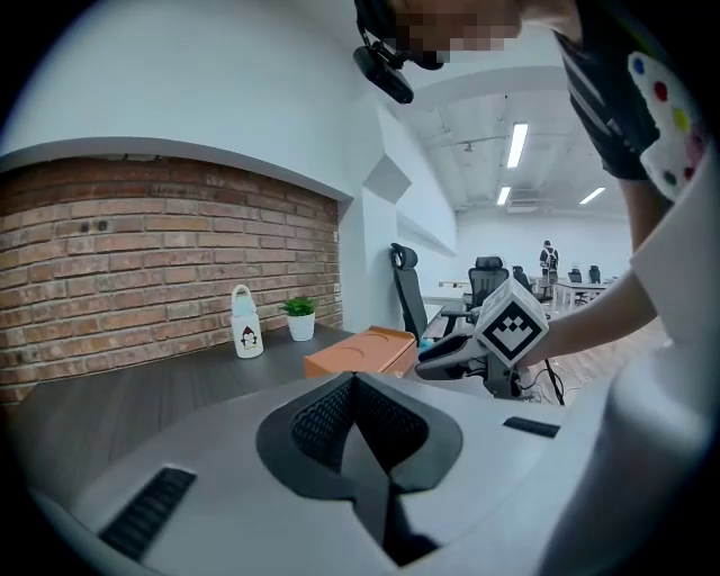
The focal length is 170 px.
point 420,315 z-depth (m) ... 1.082
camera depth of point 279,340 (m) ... 0.595
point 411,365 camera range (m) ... 0.405
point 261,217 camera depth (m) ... 0.637
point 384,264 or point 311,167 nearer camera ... point 311,167
